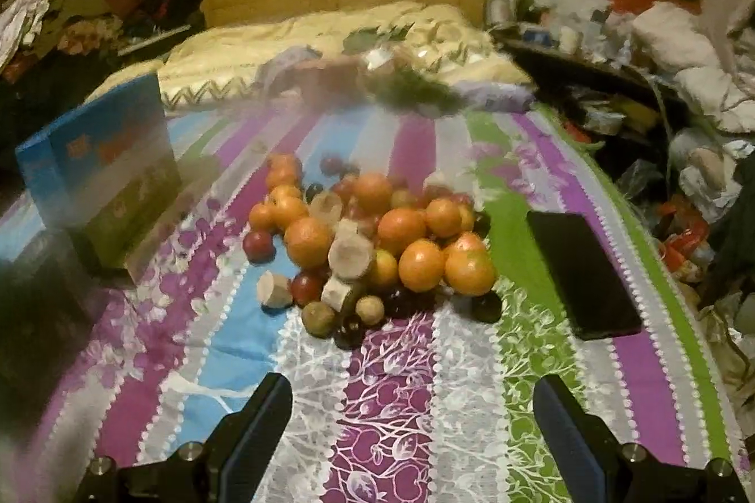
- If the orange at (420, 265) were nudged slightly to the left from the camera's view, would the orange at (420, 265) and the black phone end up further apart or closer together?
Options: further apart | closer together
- further apart
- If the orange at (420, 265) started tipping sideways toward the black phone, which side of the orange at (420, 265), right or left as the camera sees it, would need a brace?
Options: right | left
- right
